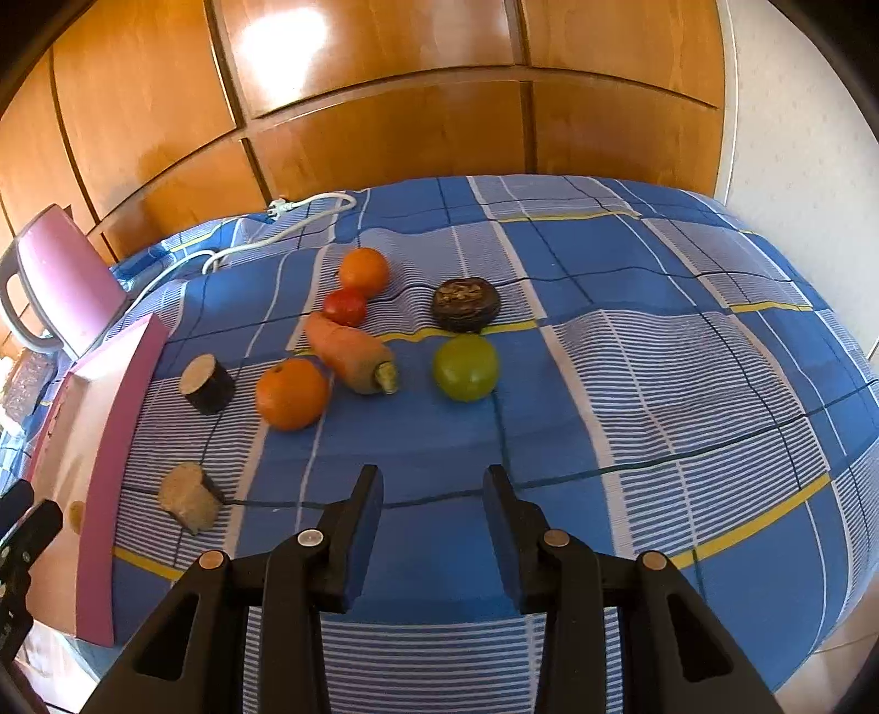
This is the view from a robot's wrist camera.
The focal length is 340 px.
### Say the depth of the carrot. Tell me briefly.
Close to 171 millimeters.

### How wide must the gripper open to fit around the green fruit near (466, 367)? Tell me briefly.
Probably around 32 millimeters.

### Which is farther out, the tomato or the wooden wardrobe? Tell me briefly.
I'd go with the wooden wardrobe.

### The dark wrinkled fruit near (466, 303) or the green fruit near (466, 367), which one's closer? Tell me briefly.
It's the green fruit.

